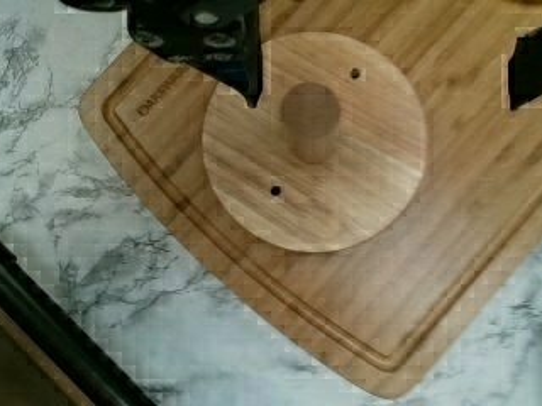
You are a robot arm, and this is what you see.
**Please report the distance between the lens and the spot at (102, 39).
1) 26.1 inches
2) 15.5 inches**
2)

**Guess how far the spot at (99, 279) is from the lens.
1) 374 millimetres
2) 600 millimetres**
1)

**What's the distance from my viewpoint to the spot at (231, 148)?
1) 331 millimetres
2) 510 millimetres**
1)

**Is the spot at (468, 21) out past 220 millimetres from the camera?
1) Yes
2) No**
1)

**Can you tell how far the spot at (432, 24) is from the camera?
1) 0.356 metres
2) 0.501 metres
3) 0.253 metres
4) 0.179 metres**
1)

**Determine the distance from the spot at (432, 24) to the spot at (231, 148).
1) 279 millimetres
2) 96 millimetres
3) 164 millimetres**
3)

